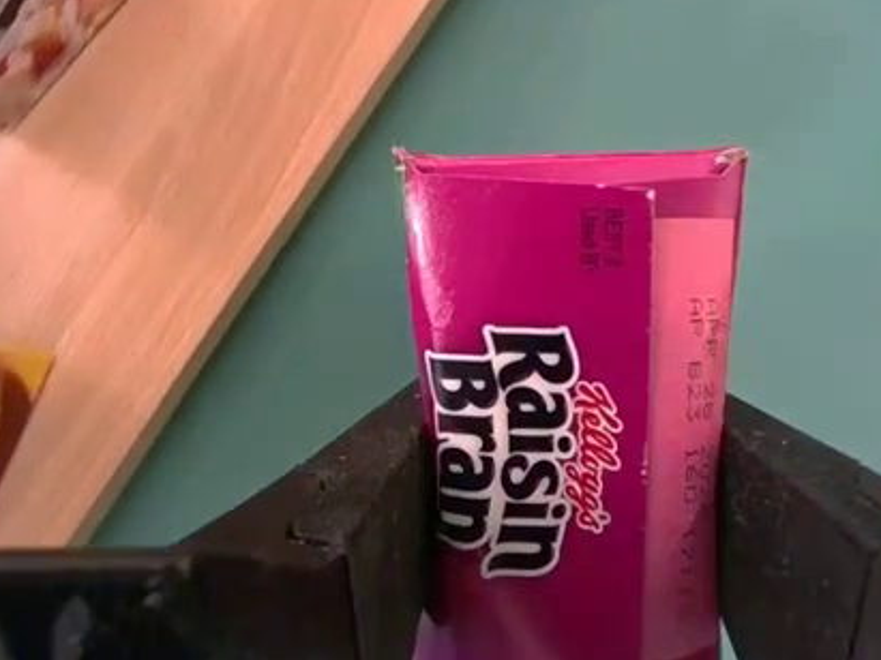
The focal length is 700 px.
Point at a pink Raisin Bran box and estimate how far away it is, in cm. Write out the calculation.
Pixel: (573, 247)
Edges: (424, 407), (720, 406)
Apparent size = sqrt((720 - 424)^2 + (407 - 406)^2) = 296 px
Real size: about 3.5 cm
Distance from the camera = focal length * real size / apparent size = 700 * 3.5 / 296 = 8.3 cm
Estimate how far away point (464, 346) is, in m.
0.08
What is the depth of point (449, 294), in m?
0.08
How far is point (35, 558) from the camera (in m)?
0.04
